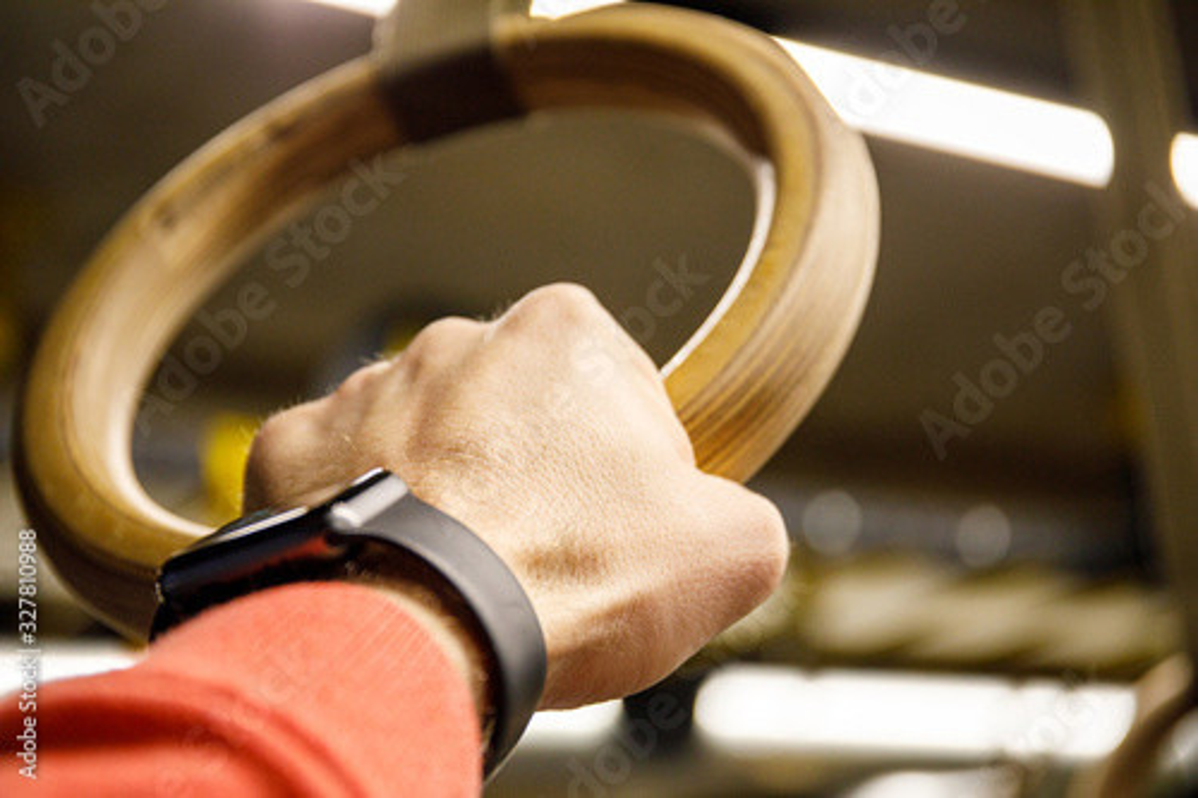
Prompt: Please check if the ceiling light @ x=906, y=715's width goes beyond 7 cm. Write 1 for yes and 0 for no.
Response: 1

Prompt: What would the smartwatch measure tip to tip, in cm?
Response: 8

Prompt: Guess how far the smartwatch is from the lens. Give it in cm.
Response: 39

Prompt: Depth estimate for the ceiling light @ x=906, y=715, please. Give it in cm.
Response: 348

